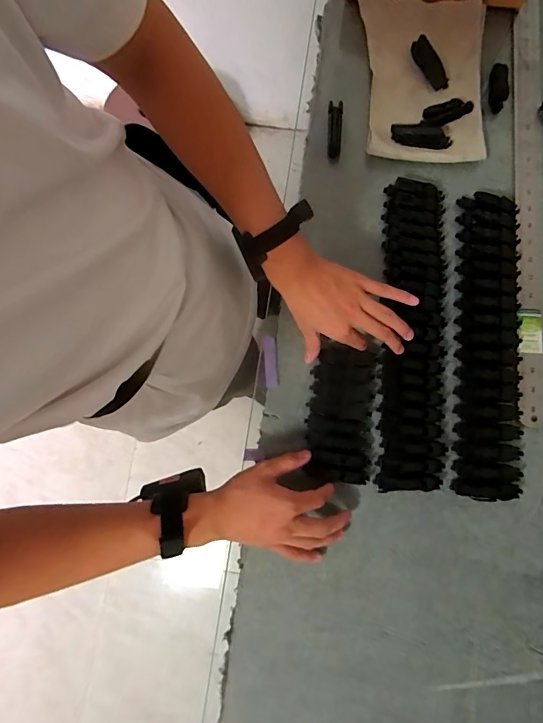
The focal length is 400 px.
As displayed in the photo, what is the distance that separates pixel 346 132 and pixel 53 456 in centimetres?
143.1

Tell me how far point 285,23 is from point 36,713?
2382 mm

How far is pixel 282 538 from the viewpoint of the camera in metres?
0.46

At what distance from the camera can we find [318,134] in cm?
58.8

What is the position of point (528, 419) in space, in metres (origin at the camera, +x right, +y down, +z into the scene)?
(0.338, 0.075, 0.490)

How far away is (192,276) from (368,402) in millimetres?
270

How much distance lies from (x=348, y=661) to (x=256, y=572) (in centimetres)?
14.9

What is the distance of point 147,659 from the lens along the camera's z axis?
1.43 m

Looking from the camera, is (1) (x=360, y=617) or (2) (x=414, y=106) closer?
(1) (x=360, y=617)

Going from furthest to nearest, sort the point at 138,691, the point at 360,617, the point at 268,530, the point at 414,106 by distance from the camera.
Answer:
the point at 138,691 > the point at 414,106 > the point at 360,617 > the point at 268,530

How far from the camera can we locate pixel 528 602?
476 millimetres

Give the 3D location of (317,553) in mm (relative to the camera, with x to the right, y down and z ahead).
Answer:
(62, 232, 496)

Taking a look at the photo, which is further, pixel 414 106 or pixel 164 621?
pixel 164 621

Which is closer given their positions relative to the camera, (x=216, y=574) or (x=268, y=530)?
(x=268, y=530)

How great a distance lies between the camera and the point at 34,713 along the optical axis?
147.7 centimetres

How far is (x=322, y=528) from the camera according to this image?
0.46m

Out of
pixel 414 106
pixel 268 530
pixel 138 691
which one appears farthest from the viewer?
pixel 138 691

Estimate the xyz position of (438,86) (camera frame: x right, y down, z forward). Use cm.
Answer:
(25.6, -41.6, 55.6)

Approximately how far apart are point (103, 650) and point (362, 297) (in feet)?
5.17

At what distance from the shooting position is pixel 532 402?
1.619 ft

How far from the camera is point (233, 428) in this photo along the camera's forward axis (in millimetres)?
1436

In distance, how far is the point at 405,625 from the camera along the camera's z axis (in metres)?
0.49

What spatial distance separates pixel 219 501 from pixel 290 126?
1555 mm
